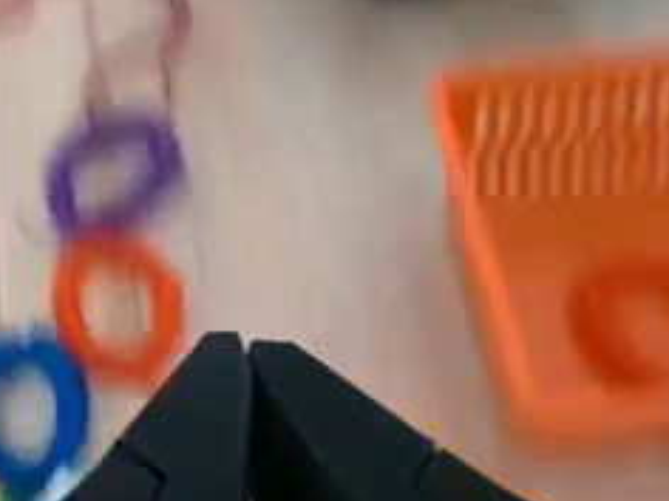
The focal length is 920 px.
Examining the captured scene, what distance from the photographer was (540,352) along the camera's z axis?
0.297 metres

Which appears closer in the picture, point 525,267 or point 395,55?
point 525,267

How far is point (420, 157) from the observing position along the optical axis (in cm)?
33.7

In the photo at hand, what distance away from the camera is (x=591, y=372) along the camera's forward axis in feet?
0.966

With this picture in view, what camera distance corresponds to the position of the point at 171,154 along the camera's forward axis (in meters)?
0.330

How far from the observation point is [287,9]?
375mm

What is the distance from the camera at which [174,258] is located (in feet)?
1.021

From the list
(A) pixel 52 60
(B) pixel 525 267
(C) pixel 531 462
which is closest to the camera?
(C) pixel 531 462

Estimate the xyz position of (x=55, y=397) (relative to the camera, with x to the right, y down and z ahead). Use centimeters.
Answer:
(-8.6, 4.6, 27.5)

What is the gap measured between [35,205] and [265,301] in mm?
92

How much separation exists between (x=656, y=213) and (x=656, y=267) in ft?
0.068

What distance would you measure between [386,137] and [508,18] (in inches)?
3.02

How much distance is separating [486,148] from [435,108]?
0.029 metres

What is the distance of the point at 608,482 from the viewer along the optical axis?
0.279m

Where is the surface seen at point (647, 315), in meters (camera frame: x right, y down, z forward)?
(0.092, 0.019, 0.304)

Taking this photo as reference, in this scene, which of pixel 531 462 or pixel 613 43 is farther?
pixel 613 43

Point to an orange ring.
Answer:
[650, 321]

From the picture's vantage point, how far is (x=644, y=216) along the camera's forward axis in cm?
32.3
